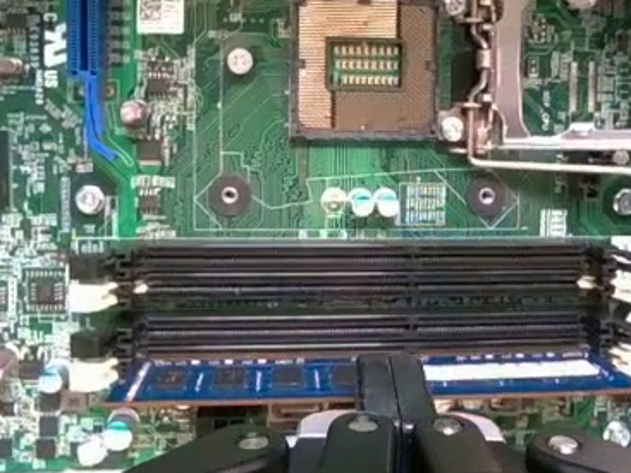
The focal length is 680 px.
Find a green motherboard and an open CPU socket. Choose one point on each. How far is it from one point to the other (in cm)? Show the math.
Green motherboard: at (219, 157), depth ≈ 19.4 cm
Open CPU socket: at (363, 64), depth ≈ 19.5 cm
Difference across the image ≈ 4.9 cm
Depth difference = 19.5 - 19.4 = 0.1 cm
Total distance = sqrt(difference across the image^2 + depth difference^2) = sqrt(4.9^2 + 0.1^2) = 4.9 cm
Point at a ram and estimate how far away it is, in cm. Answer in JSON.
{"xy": [511, 377], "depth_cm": 17.6}
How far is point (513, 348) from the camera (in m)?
0.199
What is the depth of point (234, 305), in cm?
19.1
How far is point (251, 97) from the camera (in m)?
0.194
